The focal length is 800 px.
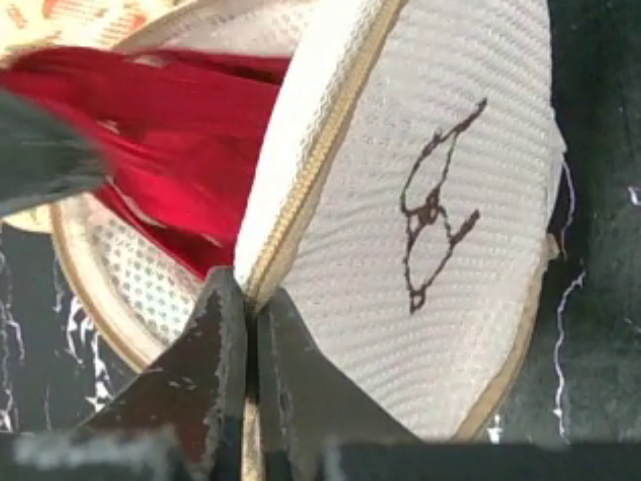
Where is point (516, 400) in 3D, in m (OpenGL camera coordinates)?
(0.081, -0.067, -0.343)

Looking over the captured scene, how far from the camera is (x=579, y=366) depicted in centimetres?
33.3

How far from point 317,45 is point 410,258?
0.207ft

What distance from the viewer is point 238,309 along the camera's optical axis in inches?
4.77

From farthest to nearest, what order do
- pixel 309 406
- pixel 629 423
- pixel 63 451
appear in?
pixel 629 423 > pixel 309 406 > pixel 63 451

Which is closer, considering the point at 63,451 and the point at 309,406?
the point at 63,451

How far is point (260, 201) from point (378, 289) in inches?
2.11

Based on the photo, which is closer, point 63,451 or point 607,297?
point 63,451

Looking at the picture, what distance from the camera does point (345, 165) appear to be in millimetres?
149

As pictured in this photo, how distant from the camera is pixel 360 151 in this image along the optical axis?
0.152 m

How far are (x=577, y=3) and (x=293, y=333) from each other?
0.907ft

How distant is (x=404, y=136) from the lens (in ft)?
0.545

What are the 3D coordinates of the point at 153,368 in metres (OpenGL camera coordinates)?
(-0.020, -0.015, -0.094)

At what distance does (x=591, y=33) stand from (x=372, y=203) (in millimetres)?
215

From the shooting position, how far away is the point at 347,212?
0.506 feet

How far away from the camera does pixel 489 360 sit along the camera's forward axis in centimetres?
24.4

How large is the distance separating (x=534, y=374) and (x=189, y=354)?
0.266 meters

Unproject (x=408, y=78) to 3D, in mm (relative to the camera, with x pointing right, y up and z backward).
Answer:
(18, 33, -161)

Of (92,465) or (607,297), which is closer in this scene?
(92,465)

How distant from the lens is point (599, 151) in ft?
1.089

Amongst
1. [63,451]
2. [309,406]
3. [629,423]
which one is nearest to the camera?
[63,451]

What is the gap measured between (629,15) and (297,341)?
0.906 feet

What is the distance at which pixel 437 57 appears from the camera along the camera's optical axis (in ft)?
0.550
